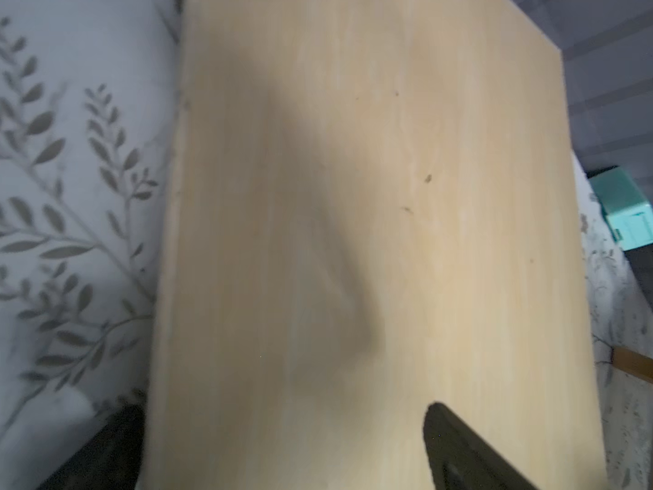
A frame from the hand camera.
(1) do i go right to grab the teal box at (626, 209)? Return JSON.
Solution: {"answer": true}
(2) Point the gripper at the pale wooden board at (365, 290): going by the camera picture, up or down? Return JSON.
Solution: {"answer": "up"}
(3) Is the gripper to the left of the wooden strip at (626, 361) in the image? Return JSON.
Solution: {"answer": true}
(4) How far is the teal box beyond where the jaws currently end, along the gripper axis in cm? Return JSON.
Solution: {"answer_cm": 21.9}
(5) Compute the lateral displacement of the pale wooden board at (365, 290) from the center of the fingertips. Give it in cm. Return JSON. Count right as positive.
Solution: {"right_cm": 3.3}
